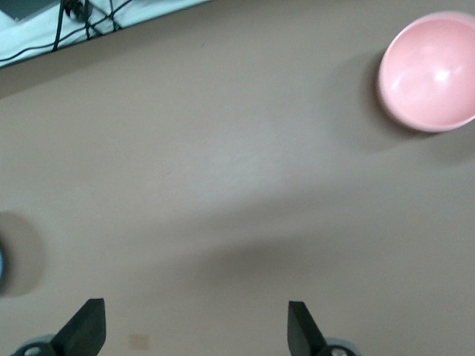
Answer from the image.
**Question:** Work out how far the gripper fingertips are from the pink bowl at column 432, row 71. I need it in inches. Format: JSON
**Answer:** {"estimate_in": 17.0}

